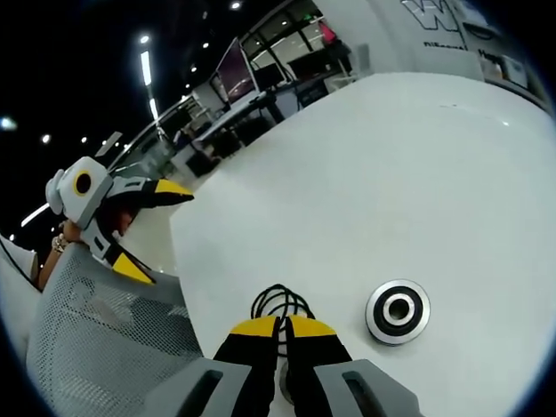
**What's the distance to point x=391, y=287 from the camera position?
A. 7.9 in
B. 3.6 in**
B

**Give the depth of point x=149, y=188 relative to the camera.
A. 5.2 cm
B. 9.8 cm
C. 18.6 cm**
C

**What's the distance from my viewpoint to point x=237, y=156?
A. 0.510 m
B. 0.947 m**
A

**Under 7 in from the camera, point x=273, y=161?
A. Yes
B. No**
B

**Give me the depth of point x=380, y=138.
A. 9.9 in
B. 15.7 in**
A

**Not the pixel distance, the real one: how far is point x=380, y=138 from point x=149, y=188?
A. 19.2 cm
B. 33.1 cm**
B

